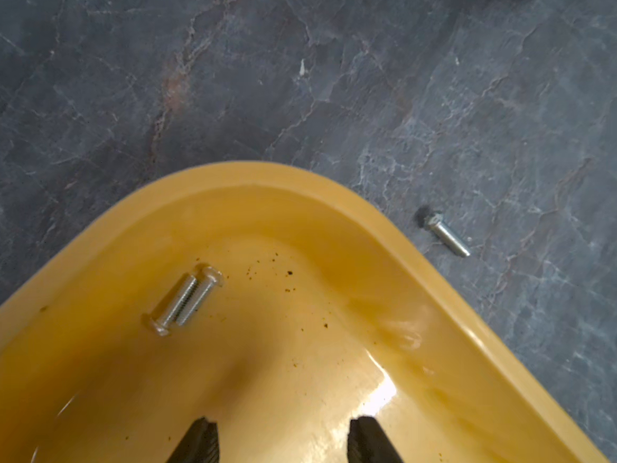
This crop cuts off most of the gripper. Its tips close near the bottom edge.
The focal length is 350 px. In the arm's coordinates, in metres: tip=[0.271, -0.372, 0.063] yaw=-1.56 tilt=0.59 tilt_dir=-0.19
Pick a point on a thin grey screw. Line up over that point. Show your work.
Thin grey screw: at (211, 277)
Where the gripper would land: (260, 391)
Gap right in the image ≈ -0.020 m
Gap up in the image ≈ 0.042 m
Image right, in the arm's axes = (cos(yaw), sin(yaw)) = (cos(-1.56), sin(-1.56)) = (0.011, -1.000)
Image up, in the arm's axes = (-sin(yaw), cos(yaw)) = (1.000, 0.011)
Move = gap right × image right + gap up × image up = -0.020 × (0.011, -1.000) + 0.042 × (1.000, 0.011) = (0.042, 0.020) m
Goal = tip + move = (0.271, -0.372) + (0.042, 0.020) = (0.313, -0.352) m
Length of the move = √(0.042² + 0.020²) = 0.047 m
Lined up before the move (within 0.02 m)? 0.047 ≥ 0.02, so no
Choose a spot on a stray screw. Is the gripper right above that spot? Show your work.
Stray screw: at (433, 222)
Where the gripper would land: (260, 391)
Gap right in the image ≈ 0.074 m
Gap up in the image ≈ 0.064 m
Image right, in the arm's axes = (cos(yaw), sin(yaw)) = (cos(-1.56), sin(-1.56)) = (0.011, -1.000)
Image up, in the arm's axes = (-sin(yaw), cos(yaw)) = (1.000, 0.011)
Move = gap right × image right + gap up × image up = 0.074 × (0.011, -1.000) + 0.064 × (1.000, 0.011) = (0.065, -0.073) m
Goal = tip + move = (0.271, -0.372) + (0.065, -0.073) = (0.336, -0.445) m
Length of the move = √(0.065² + (-0.073)²) = 0.098 m
Lined up (within 0.02 m)? 0.098 ≥ 0.02, so no
